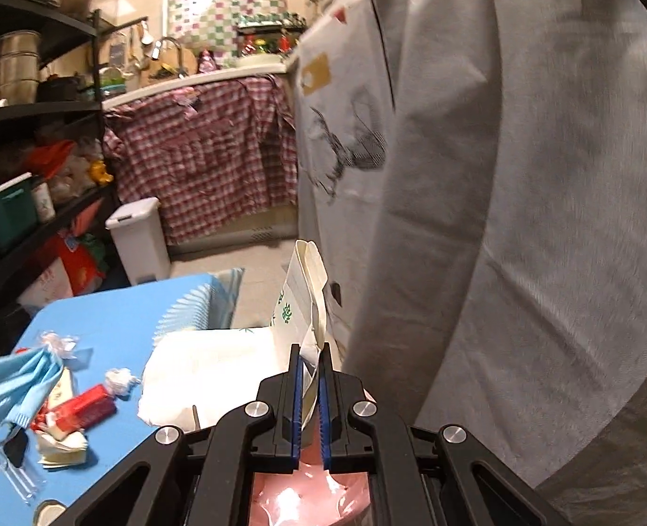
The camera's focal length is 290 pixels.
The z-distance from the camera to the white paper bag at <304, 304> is 13.8 centimeters.
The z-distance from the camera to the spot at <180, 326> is 41.3 centimeters.
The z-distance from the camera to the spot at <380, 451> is 5.9 centimeters.
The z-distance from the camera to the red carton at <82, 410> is 22.7 centimeters.
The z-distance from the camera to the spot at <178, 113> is 96.4 centimeters.
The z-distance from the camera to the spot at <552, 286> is 14.6 centimeters.
